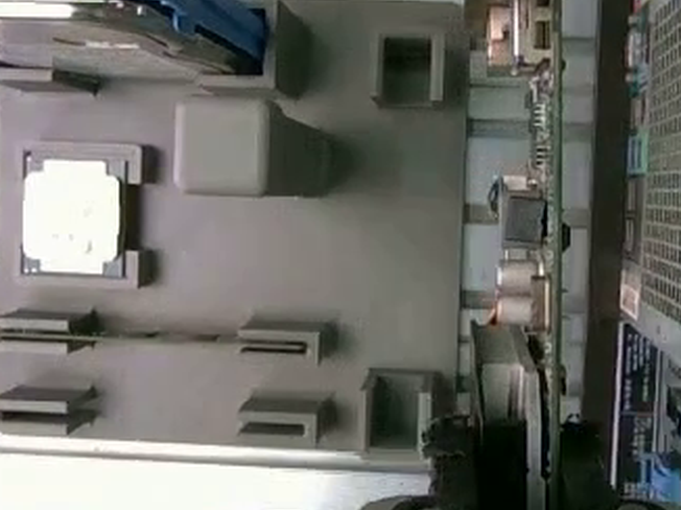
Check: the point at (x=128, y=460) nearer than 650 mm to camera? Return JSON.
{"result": true}

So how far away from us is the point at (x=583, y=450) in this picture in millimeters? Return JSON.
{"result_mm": 137}

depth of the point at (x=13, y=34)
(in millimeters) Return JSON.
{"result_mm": 273}

